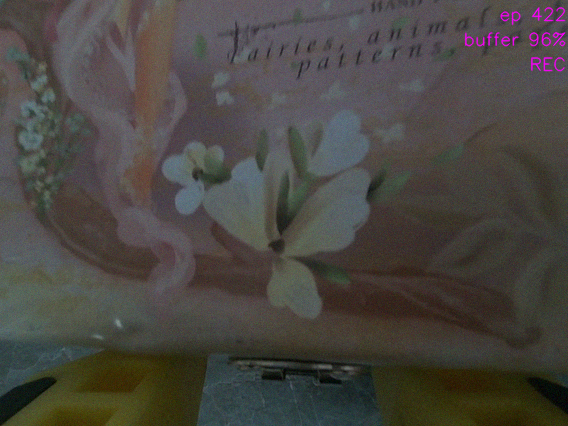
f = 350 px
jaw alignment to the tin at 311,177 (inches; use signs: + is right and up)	0.1, 2.1
